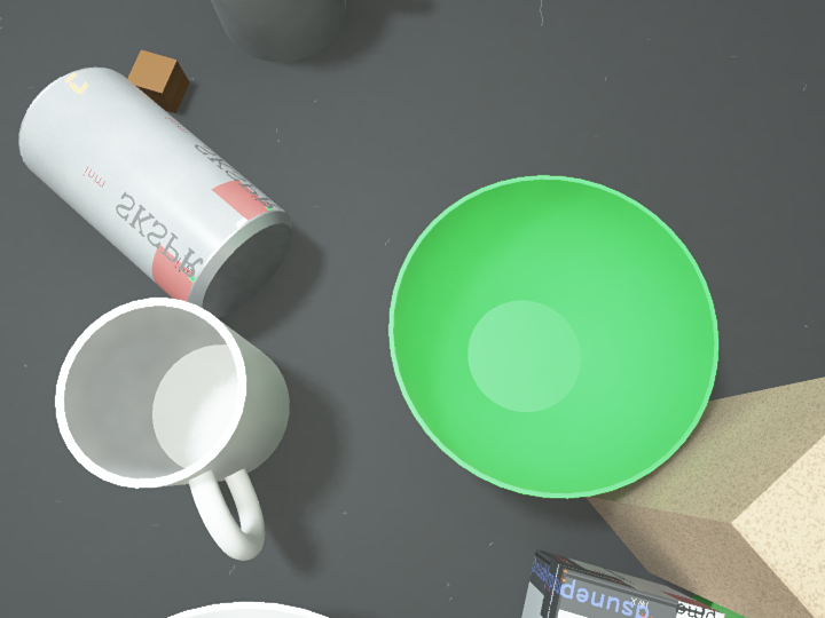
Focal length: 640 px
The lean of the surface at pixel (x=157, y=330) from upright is 0°.
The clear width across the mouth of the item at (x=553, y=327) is 0.13 m.
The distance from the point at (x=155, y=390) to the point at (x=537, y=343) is 0.19 m.
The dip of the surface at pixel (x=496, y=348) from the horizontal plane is 0°.
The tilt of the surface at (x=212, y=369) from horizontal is 0°.
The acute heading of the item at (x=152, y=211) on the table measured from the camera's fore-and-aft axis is 49°.
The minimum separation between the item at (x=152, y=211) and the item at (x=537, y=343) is 0.07 m.
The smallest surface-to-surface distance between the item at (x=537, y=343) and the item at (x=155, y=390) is 0.05 m.
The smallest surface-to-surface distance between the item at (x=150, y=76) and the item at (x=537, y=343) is 0.17 m.
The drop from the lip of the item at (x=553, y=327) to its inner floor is 0.07 m.
